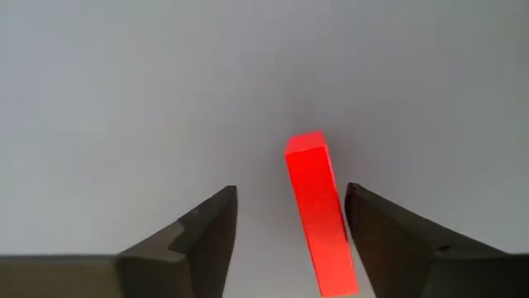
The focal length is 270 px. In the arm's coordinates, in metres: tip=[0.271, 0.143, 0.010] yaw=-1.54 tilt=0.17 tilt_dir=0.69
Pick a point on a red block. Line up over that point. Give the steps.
Red block: at (318, 210)
Where the gripper would land: (291, 198)
Error right in the image ≈ 0.010 m
Error up in the image ≈ 0.000 m
Image right, in the arm's axes = (cos(yaw), sin(yaw)) = (cos(-1.54), sin(-1.54)) = (0.031, -1.000)
Image up, in the arm's axes = (-sin(yaw), cos(yaw)) = (1.000, 0.031)
Move = error right × image right + error up × image up = 0.010 × (0.031, -1.000) + 0.000 × (1.000, 0.031) = (0.000, -0.010) m
Goal = tip + move = (0.271, 0.143) + (0.000, -0.010) = (0.271, 0.133) m
Distance to move = √(0.000² + (-0.010)²) = 0.010 m
Lined up before the move (within 0.02 m)? 0.010 < 0.02, so yes
